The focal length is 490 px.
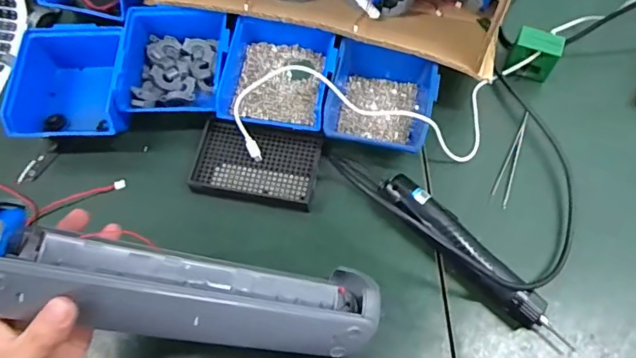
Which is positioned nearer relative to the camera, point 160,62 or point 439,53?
point 439,53

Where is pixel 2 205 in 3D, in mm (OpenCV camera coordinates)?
(-229, 20, 365)

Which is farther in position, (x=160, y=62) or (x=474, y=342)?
(x=160, y=62)

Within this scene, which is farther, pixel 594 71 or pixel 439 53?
pixel 594 71

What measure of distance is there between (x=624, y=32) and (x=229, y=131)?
1.785 feet

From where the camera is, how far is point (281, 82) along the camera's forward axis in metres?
0.596

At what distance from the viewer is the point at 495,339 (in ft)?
1.587

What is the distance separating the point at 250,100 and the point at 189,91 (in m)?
0.086

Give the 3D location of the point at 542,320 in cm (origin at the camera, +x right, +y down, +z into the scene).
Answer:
(21.7, 13.7, 46.2)

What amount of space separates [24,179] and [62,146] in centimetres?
5.6

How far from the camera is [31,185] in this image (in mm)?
580

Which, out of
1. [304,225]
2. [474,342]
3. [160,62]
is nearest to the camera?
[474,342]

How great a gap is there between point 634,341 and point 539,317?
0.352ft

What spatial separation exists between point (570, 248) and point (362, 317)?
0.804 feet

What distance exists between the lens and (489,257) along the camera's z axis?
48.6 cm

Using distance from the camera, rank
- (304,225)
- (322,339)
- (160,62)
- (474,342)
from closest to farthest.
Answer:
(322,339)
(474,342)
(304,225)
(160,62)

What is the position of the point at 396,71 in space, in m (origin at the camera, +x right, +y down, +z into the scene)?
(0.096, -0.132, 0.602)

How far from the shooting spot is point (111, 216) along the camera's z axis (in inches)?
23.36

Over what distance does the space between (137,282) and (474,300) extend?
13.07 inches

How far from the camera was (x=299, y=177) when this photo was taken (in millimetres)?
550

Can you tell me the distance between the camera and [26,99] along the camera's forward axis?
579 millimetres

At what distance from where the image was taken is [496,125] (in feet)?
1.913

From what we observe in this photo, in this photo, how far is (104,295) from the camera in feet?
1.154
